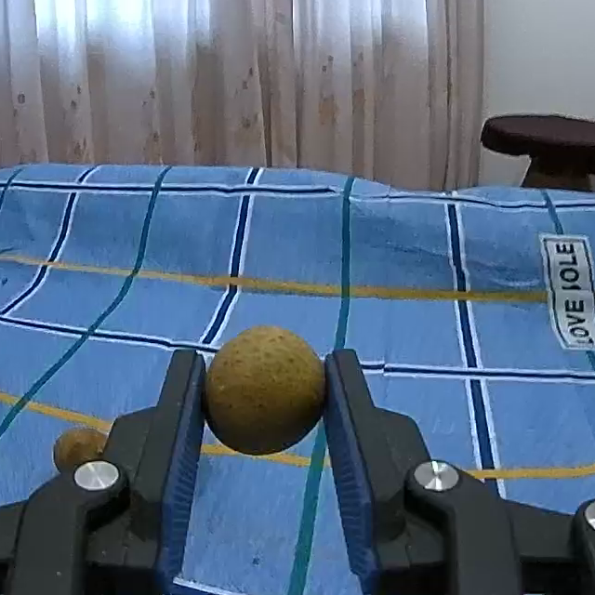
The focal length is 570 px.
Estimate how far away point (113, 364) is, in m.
0.314
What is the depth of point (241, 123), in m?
1.499
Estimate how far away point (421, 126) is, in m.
2.103
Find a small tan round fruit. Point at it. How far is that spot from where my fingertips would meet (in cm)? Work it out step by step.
Where the fingertips would meet: at (262, 376), depth ≈ 12.9 cm
Small tan round fruit: at (264, 390), depth ≈ 10.8 cm
Ahead = object depth − fingertip depth = 10.8 − 12.9 = -2.1 cm
Right of the fingertips ≈ 0.0 cm
Down from the fingertips ≈ -0.3 cm
Straight-line distance = √(ahead² + right² + down²) = √((-2.1)² + 0.0² + (-0.3)²) = 2.1 cm
